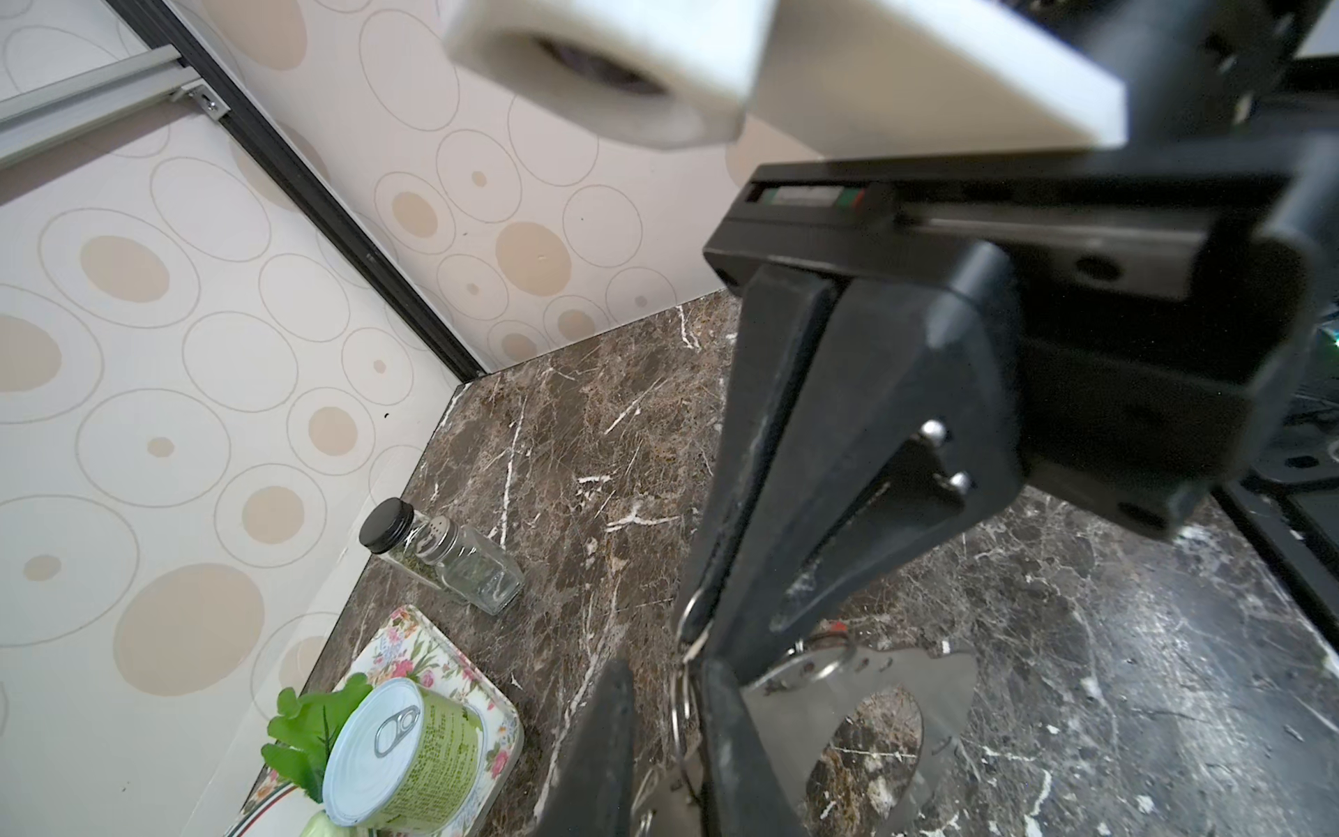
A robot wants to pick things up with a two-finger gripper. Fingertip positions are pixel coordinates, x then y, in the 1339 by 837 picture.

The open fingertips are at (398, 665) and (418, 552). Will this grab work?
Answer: No

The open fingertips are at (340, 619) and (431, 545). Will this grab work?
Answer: No

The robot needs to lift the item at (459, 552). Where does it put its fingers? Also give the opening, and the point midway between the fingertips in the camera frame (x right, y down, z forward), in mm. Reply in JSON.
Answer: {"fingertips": [[414, 592], [439, 495]], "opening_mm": 88, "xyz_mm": [-194, 93, 384]}

